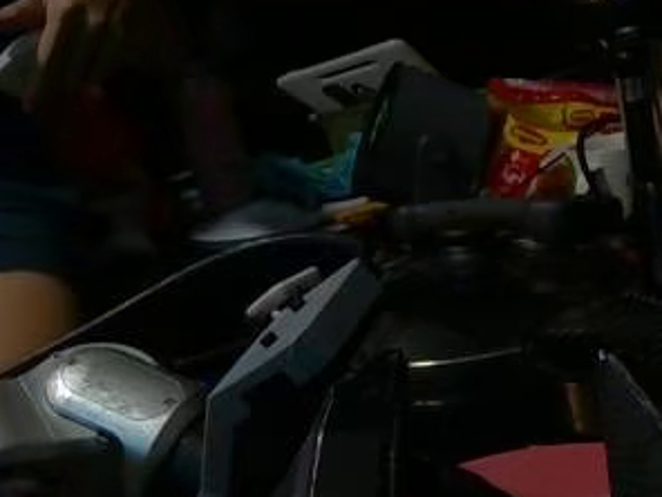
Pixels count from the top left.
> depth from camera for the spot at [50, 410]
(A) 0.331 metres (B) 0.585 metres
(A)
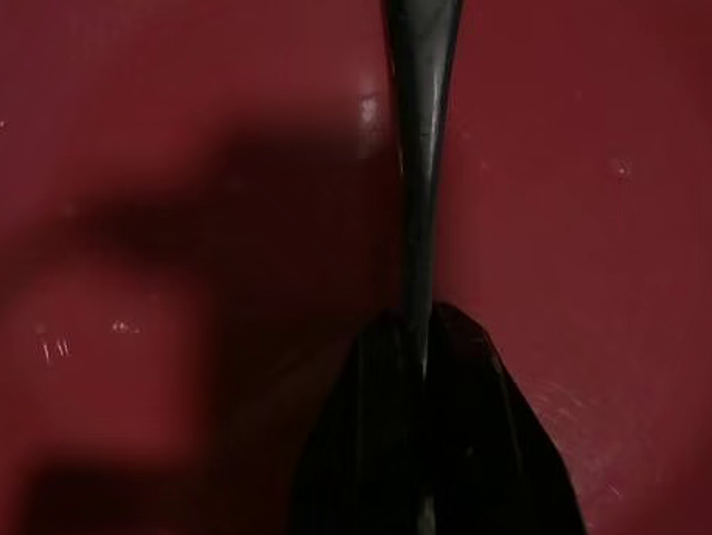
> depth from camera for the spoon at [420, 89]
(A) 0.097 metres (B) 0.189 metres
(A)
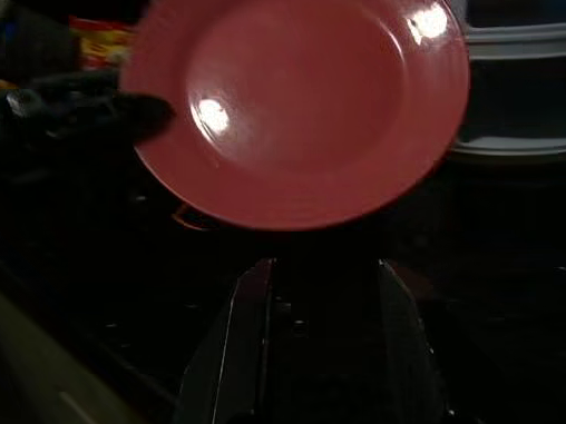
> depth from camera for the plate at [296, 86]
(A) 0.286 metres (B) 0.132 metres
(A)
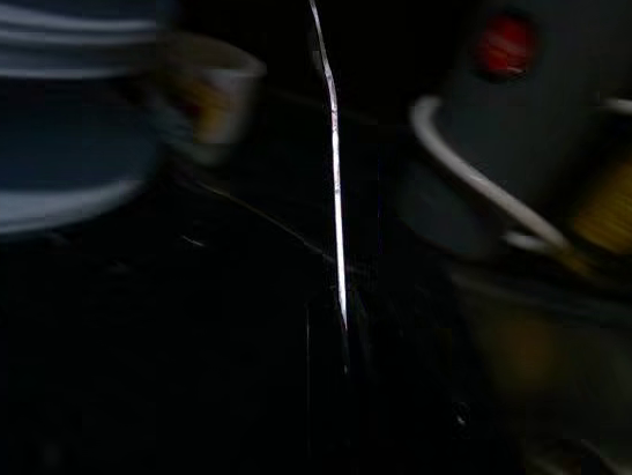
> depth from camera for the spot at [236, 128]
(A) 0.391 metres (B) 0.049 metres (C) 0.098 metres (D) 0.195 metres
(A)
